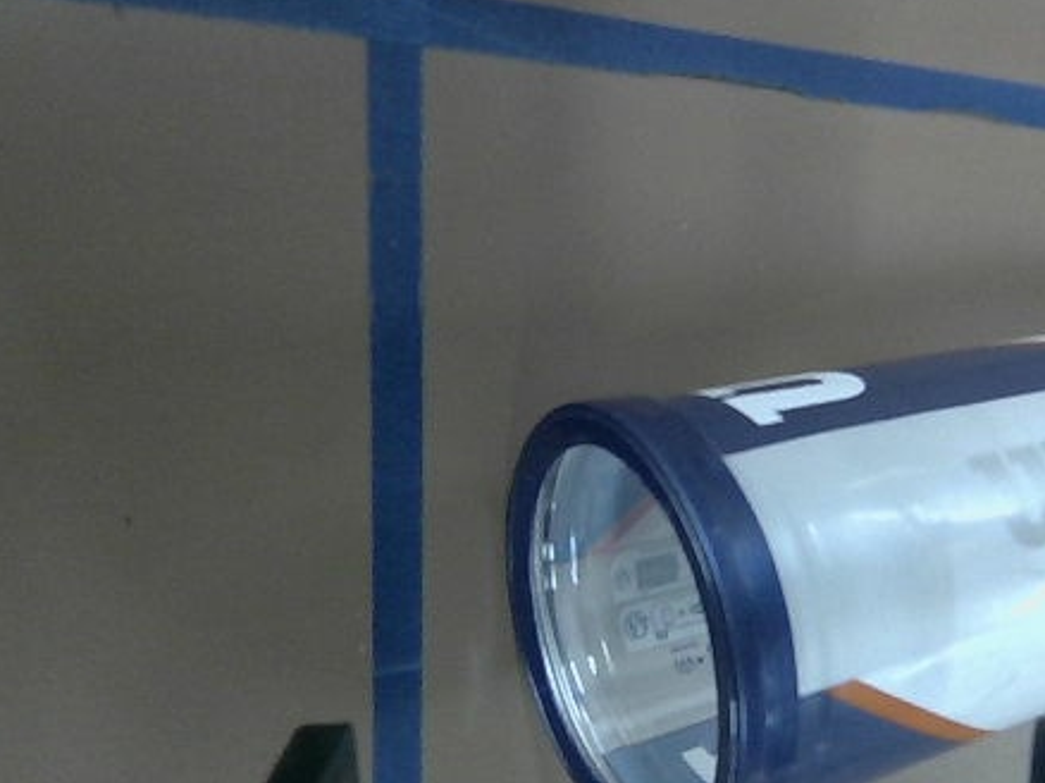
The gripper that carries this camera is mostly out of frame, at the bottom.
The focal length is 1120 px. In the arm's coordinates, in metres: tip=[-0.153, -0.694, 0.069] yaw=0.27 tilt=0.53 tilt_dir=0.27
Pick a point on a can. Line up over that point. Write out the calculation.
Can: at (795, 586)
Where the gripper would land: (506, 619)
Offset right in the picture ≈ 0.017 m
Offset up in the picture ≈ 0.022 m
Picture right, in the arm's axes = (cos(yaw), sin(yaw)) = (cos(0.27), sin(0.27)) = (0.964, 0.267)
Picture up, in the arm's axes = (-sin(yaw), cos(yaw)) = (-0.267, 0.964)
Move = offset right × picture right + offset up × picture up = 0.017 × (0.964, 0.267) + 0.022 × (-0.267, 0.964) = (0.011, 0.026) m
New position = tip + move = (-0.153, -0.694) + (0.011, 0.026) = (-0.142, -0.668) m
Length of the move = √(0.011² + 0.026²) = 0.028 m
Lined up to begin with (within 0.02 m)? 0.028 ≥ 0.02, so no
